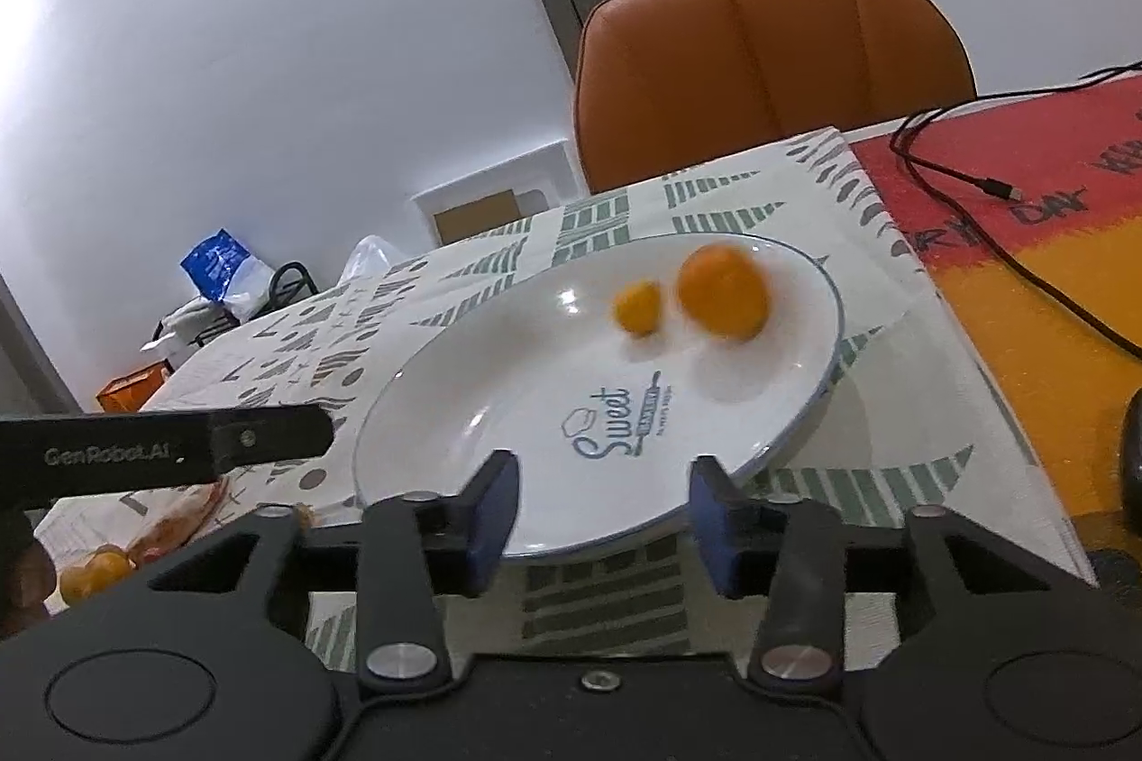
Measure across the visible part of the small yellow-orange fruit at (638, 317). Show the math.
Physical size ≈ 2.7 cm
Endpoints: (638, 282), (638, 338)
Apparent size = 338 - 282 = 56 px
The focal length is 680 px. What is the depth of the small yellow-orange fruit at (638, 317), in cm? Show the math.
Distance from the camera = focal length × physical size / apparent size = 680 × 2.7 / 56 = 32.8 cm
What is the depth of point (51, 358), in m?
2.091
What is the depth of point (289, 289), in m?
1.911
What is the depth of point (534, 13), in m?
1.590
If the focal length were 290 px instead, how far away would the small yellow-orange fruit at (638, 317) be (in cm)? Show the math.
Distance from the camera = focal length × physical size / apparent size = 290 × 2.7 / 56 = 14.0 cm
